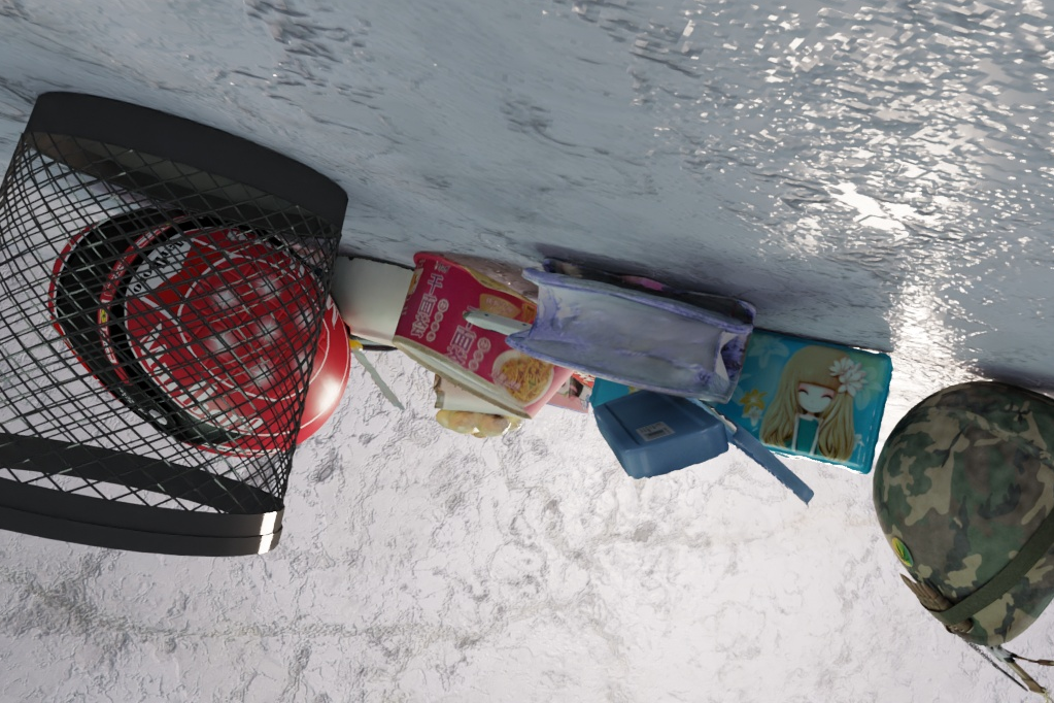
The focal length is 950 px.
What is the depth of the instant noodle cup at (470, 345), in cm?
81.1
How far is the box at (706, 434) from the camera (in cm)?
61.7
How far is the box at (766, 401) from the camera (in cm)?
78.5
